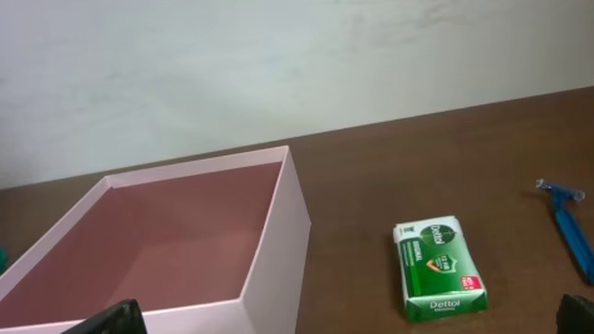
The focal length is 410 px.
If this image were projected onto a see-through screen, is the green Dettol soap bar on the right or left for viewers behind the screen?

left

If this photo were printed on thin paper, held up to a light and viewed from the back, on which side would the green Dettol soap bar be: left or right?

left

